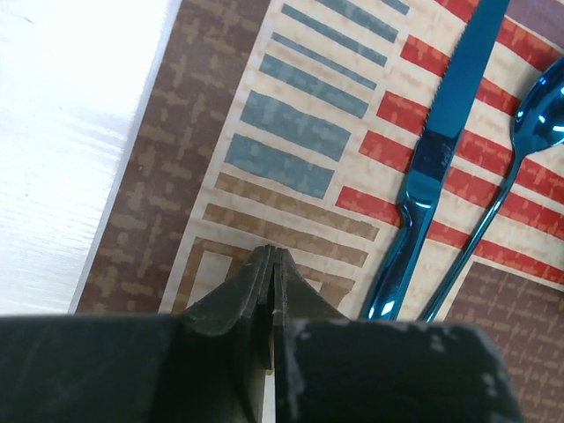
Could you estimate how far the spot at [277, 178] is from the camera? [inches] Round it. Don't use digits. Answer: six inches
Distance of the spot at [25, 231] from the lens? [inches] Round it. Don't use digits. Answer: five inches
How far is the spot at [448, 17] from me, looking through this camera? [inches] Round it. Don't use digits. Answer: six inches
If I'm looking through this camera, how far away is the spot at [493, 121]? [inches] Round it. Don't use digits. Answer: six inches
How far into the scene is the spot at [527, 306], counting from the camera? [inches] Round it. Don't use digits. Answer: eight inches
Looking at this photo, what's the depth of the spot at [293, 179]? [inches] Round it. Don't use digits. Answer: six inches
